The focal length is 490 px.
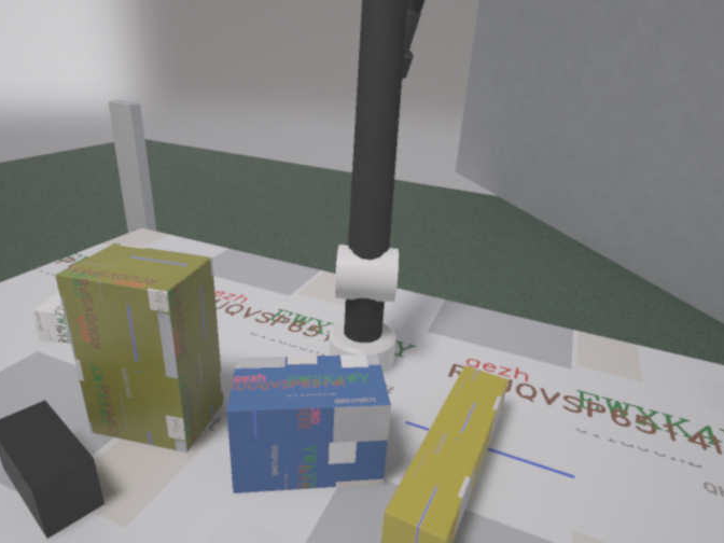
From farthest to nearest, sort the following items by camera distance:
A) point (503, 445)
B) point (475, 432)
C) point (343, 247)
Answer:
point (343, 247) > point (503, 445) > point (475, 432)

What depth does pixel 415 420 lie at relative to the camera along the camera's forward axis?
0.468m

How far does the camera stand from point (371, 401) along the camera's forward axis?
365 mm

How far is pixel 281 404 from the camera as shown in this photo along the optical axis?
356 mm

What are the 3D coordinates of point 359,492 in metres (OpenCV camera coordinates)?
(-0.002, 0.176, 0.390)

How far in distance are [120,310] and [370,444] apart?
0.214 metres

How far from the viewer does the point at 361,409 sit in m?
0.362

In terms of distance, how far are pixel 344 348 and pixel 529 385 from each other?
0.671 feet

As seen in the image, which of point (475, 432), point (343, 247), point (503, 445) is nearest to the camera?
point (475, 432)

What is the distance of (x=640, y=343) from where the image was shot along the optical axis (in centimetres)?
234.1

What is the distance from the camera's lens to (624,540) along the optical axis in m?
0.364

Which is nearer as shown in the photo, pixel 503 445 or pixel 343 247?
pixel 503 445

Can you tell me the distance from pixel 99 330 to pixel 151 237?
0.498 metres

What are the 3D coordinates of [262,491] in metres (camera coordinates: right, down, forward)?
(-0.078, 0.173, 0.385)

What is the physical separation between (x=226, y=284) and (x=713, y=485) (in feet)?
1.942

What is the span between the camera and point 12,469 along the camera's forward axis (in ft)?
1.165

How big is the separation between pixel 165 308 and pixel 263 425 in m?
0.110

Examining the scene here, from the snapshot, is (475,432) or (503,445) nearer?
(475,432)

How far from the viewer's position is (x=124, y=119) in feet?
5.009

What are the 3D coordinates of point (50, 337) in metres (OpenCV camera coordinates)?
(-0.346, 0.074, 0.549)

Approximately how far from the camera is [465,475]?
14.22 inches

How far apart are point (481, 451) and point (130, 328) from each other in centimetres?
28.7
